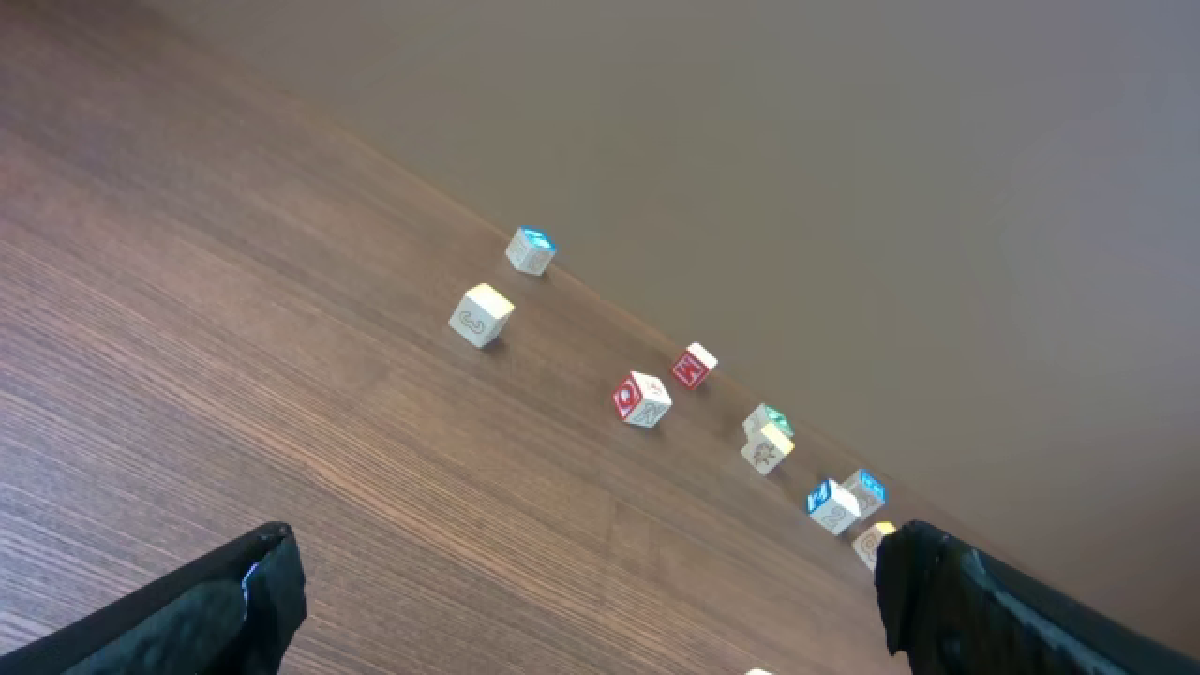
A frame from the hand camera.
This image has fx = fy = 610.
the cube at (484, 308) width = 1.3 inches
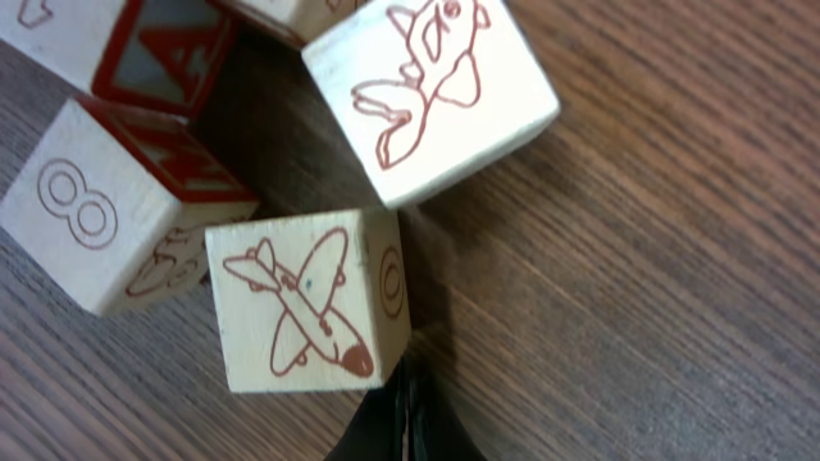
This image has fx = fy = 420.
the airplane cube at (305, 269) width = 1.4 inches
